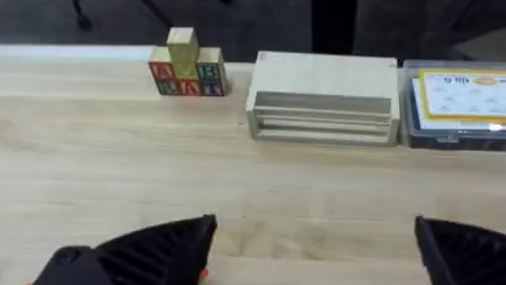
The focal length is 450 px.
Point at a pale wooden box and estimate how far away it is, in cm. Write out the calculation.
Pixel: (323, 97)
Edge pixels: (249, 94), (398, 102)
Span in pixels = √((398 − 249)² + (102 − 94)²) = 149 px
Actual span ≈ 18.3 cm
Depth = focal length × actual span / span in pixels = 450 × 18.3 / 149 = 55.3 cm
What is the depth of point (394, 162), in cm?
56.0
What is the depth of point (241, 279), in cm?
46.8
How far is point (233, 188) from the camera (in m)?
0.535
